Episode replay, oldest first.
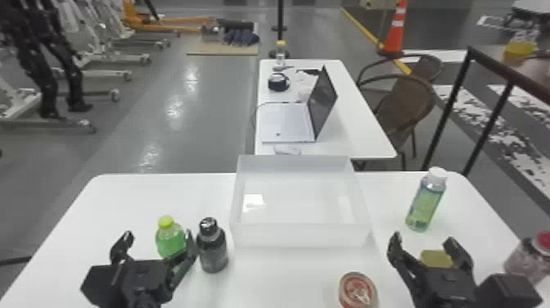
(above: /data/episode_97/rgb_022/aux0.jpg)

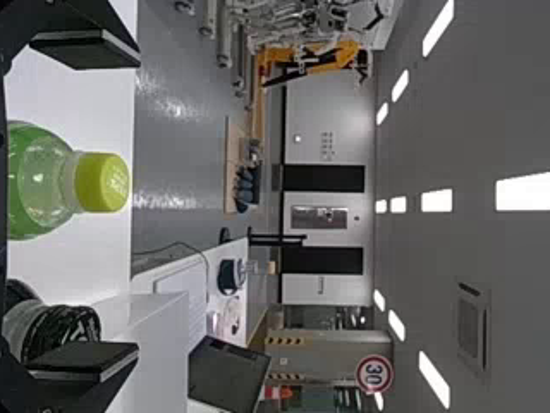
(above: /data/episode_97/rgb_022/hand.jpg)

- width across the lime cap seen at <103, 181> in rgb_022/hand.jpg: 25 mm
